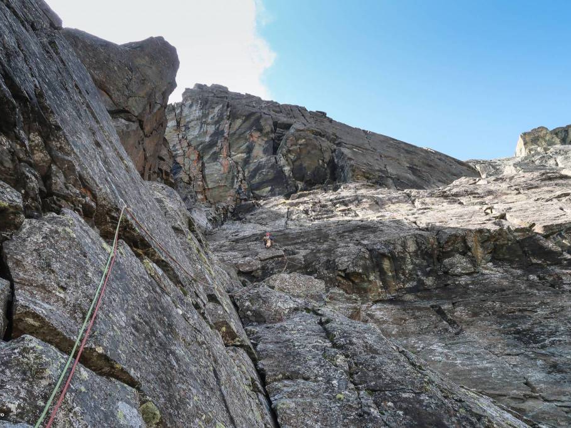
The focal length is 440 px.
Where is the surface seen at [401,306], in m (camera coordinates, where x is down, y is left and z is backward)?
(5.07, -6.37, -24.14)

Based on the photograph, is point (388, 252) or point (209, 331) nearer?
point (209, 331)

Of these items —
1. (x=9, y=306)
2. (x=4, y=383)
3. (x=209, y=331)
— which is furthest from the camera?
(x=209, y=331)

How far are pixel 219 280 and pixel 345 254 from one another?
12586 mm

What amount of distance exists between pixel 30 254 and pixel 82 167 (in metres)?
3.45

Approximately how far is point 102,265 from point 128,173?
648 cm

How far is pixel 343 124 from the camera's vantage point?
73846 mm

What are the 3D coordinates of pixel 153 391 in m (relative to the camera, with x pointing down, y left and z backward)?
(2.52, 1.87, -6.15)

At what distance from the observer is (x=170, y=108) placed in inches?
2643

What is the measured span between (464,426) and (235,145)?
54.0 m

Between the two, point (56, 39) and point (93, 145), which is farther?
point (56, 39)

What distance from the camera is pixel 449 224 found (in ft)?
98.0

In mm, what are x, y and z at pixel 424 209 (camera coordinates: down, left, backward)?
(-354, -11199, -35555)

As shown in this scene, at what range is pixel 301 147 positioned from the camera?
190 feet

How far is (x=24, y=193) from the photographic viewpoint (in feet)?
24.2

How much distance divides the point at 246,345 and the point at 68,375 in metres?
7.43

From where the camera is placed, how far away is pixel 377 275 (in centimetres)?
2603

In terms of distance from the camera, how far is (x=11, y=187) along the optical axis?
6.96 m

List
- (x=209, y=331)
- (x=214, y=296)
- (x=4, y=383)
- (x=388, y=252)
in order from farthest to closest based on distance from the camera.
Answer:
(x=388, y=252) > (x=214, y=296) > (x=209, y=331) > (x=4, y=383)

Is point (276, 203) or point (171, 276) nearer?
point (171, 276)

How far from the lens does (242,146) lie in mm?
60390

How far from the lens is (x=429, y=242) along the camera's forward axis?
27.8 metres

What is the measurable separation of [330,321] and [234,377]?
18.6 ft
